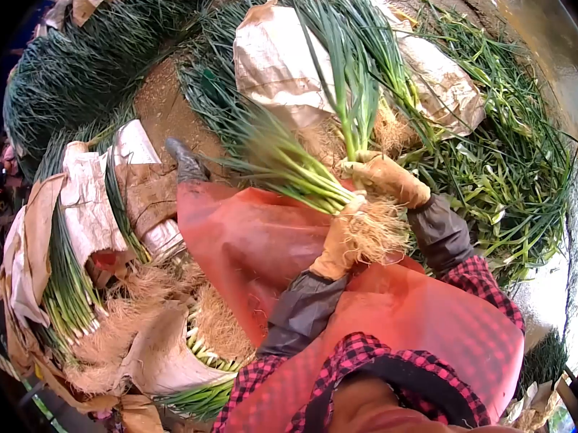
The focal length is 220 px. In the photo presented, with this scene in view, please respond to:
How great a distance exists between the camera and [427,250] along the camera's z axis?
1.098ft

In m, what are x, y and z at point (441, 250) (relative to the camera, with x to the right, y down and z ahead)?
(0.275, 0.062, 0.330)

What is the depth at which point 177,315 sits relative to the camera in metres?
0.594

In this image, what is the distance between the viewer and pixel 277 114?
50.5 cm

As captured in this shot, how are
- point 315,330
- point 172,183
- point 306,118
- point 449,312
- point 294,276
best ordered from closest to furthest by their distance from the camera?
point 449,312 → point 315,330 → point 294,276 → point 306,118 → point 172,183

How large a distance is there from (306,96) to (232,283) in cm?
45.7

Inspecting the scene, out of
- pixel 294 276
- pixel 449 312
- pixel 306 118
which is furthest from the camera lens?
pixel 306 118

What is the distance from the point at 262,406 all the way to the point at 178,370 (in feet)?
1.569

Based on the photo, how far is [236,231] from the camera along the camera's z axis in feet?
1.254

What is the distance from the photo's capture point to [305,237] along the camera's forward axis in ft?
1.357

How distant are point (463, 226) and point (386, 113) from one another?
37.0 cm

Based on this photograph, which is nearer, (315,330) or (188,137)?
(315,330)

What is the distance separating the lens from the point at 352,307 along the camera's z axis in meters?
0.278

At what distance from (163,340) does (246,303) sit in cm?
44.5

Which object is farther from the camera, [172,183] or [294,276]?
[172,183]

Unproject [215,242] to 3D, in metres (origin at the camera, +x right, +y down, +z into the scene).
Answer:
(-0.139, 0.049, 0.401)

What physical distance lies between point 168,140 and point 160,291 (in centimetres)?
55.3

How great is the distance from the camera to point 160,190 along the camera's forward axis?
70.6 cm

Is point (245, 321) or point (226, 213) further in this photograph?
point (245, 321)

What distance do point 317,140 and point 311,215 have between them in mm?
193

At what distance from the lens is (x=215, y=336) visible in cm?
49.8

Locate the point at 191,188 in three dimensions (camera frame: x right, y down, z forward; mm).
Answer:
(-268, -76, 565)

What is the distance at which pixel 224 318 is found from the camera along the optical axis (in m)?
0.569
